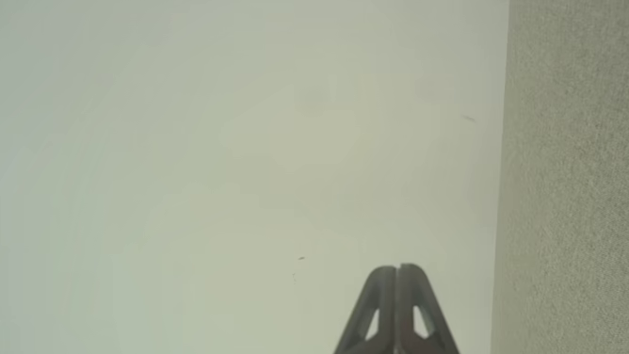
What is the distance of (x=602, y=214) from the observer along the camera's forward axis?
0.210 meters

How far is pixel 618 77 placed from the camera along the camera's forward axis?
20.0cm

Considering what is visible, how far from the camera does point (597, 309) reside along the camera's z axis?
210 mm

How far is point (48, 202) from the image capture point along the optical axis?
0.503m

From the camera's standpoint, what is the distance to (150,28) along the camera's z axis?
474 millimetres

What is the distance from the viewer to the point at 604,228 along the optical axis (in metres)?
0.207

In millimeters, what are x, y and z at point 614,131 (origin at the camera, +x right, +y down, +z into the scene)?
(139, -24, 201)

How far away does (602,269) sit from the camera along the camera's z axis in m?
0.207

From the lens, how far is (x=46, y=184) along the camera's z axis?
0.499 metres

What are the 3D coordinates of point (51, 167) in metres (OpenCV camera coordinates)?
(-0.241, -0.005, 0.495)

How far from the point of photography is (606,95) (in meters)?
0.210
